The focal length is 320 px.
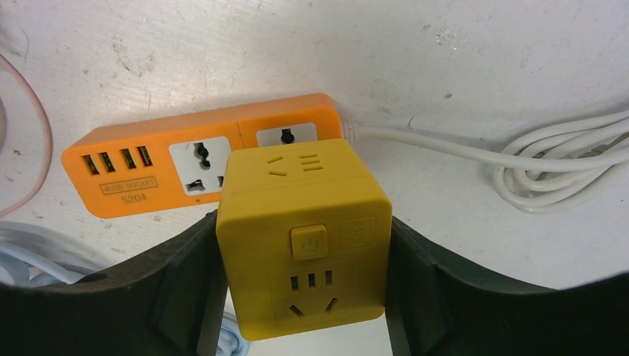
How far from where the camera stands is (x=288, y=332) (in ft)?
0.402

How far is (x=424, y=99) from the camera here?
0.681 feet

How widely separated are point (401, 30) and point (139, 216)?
217 millimetres

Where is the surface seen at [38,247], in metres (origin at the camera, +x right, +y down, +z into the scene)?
(-0.206, 0.052, 0.239)

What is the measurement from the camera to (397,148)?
0.223 m

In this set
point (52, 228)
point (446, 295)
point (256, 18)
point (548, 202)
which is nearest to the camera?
point (446, 295)

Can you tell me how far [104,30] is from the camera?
177mm

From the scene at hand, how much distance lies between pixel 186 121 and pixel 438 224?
0.199 metres

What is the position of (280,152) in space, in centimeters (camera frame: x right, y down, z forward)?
(-1.3, -1.1, 13.8)

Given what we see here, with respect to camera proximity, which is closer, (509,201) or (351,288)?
(351,288)

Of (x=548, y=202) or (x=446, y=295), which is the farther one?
(x=548, y=202)

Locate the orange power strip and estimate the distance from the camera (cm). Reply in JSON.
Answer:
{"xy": [148, 174], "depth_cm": 18.6}

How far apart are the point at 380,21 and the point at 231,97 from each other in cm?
9.9

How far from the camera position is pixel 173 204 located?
19.6cm

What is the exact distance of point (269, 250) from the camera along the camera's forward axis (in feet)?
0.344

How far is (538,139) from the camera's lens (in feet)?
0.721

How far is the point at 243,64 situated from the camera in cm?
19.0

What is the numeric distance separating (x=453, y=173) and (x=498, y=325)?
0.651ft

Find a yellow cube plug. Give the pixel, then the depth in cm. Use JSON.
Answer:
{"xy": [304, 237], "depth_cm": 10.3}
